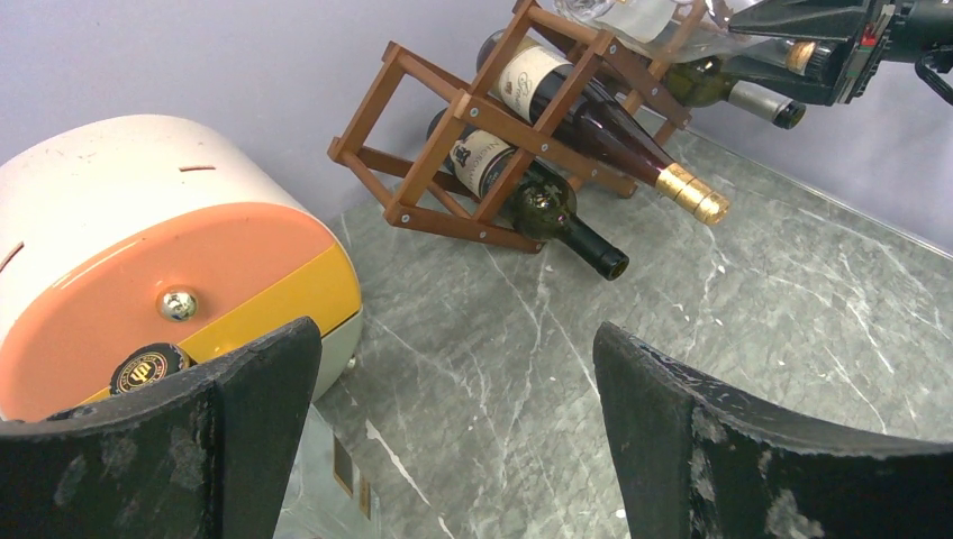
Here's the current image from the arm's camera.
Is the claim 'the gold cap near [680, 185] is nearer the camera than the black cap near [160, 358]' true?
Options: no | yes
no
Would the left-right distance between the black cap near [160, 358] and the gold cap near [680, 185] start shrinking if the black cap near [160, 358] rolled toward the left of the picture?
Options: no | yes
no
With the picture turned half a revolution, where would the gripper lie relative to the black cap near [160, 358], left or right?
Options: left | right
left
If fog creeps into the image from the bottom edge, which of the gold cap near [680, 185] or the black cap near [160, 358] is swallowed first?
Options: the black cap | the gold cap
the black cap
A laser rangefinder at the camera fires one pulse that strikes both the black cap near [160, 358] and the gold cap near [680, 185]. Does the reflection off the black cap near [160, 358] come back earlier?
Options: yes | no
yes
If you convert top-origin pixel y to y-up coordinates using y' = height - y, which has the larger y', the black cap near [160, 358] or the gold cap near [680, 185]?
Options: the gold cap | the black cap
the gold cap
